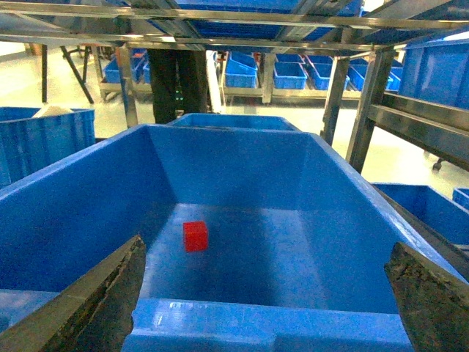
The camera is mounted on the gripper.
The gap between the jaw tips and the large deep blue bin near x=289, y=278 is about thirty-six centimetres.
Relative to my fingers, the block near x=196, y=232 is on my left.
